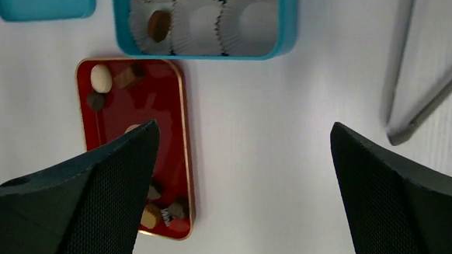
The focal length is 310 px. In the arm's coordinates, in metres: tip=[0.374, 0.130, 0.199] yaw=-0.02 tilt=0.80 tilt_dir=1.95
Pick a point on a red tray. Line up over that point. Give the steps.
Red tray: pixel (158, 98)
Spot straight below the gripper: (313, 83)
Gap right in the image ≈ -0.193 m
Gap up in the image ≈ -0.029 m
Image right, in the arm's axes = (cos(yaw), sin(yaw)) = (cos(-0.02), sin(-0.02)) = (1.000, -0.020)
Image up, in the arm's axes = (-sin(yaw), cos(yaw)) = (0.020, 1.000)
Move = gap right × image right + gap up × image up = -0.193 × (1.000, -0.020) + (-0.029) × (0.020, 1.000) = (-0.194, -0.025) m
New position = tip + move = (0.374, 0.130) + (-0.194, -0.025) = (0.180, 0.105) m
Distance to move = √((-0.194)² + (-0.025)²) = 0.196 m
Already lined up (within 0.02 m)? 0.196 ≥ 0.02, so no
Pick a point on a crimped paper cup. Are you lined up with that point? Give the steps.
Crimped paper cup: pixel (196, 12)
Spot straight below the gripper: (313, 83)
Gap right in the image ≈ -0.133 m
Gap up in the image ≈ 0.075 m
Image right, in the arm's axes = (cos(yaw), sin(yaw)) = (cos(-0.02), sin(-0.02)) = (1.000, -0.020)
Image up, in the arm's axes = (-sin(yaw), cos(yaw)) = (0.020, 1.000)
Move = gap right × image right + gap up × image up = -0.133 × (1.000, -0.020) + 0.075 × (0.020, 1.000) = (-0.132, 0.078) m
New position = tip + move = (0.374, 0.130) + (-0.132, 0.078) = (0.242, 0.208) m
Distance to move = √((-0.132)² + 0.078²) = 0.153 m
Lined up (within 0.02 m)? 0.153 ≥ 0.02, so no
